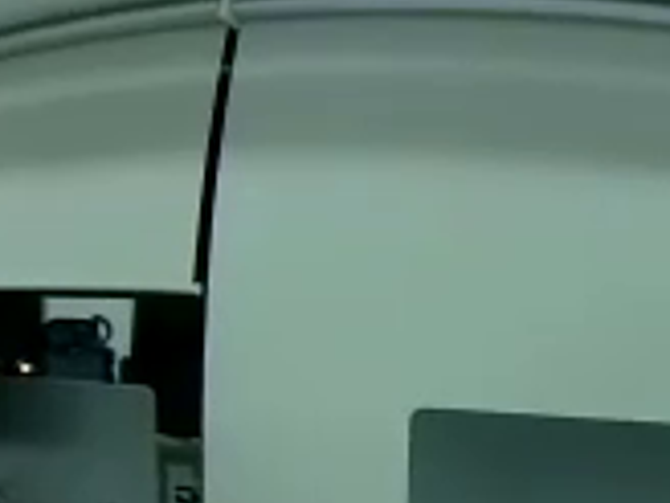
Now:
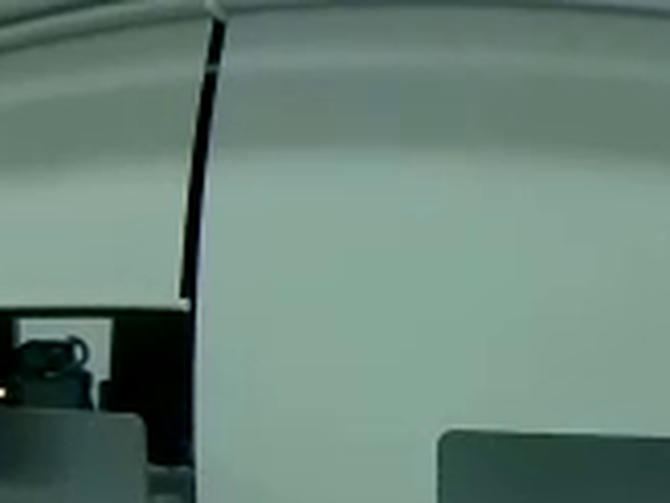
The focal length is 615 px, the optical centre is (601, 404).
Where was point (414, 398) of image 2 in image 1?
[402, 381]
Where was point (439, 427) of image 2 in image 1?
[412, 404]
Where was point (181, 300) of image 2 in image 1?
[194, 285]
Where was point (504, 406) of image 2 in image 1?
[480, 389]
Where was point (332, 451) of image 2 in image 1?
[328, 427]
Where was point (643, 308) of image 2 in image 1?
[617, 302]
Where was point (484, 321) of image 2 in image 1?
[469, 310]
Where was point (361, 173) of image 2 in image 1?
[360, 172]
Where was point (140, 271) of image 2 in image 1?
[158, 258]
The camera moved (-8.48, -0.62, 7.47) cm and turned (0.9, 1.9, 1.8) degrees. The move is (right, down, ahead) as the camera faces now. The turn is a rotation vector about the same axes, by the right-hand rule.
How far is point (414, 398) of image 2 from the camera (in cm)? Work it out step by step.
Match in image 1: (402, 381)
Lens distortion: small
With the camera's turn undone = (402, 381) rotated by (-0.9, -1.9, -1.8) degrees = (379, 397)
Parallax in x = 379 - 414 = -35 px
Pixels from centre = 379 - 601 = -222 px
Depth = (focal length · move right - pixels from centre · move ahead) / parallax = (615 · (-8.48) - (-222) · 7.47) / (-35) = (-5215.2 - (-1658.34)) / (-35) = -3556.86 / (-35) = 101.6 cm
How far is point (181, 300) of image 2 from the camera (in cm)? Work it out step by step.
Match in image 1: (194, 285)
Lens distortion: too large to triangulate
Depth ≈ 97.7 cm
